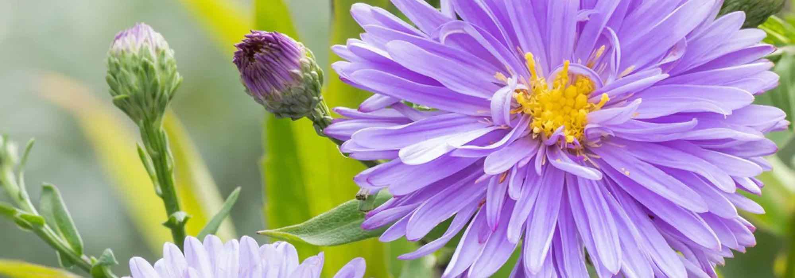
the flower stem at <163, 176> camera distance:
0.128 meters
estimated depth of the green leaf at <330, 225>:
0.118 meters
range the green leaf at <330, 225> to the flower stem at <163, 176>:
0.021 meters
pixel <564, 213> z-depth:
0.116 meters
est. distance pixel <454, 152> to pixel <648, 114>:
0.020 meters
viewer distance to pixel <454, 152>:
0.109 meters
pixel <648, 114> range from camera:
0.115 meters
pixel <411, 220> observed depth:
0.109 meters
